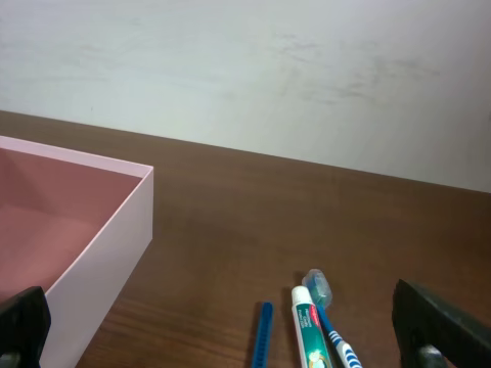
[request] I need the distance from the fingertips to the toothbrush at (314,281). Report lengths in cm. Digits only.
[reply] 25.2
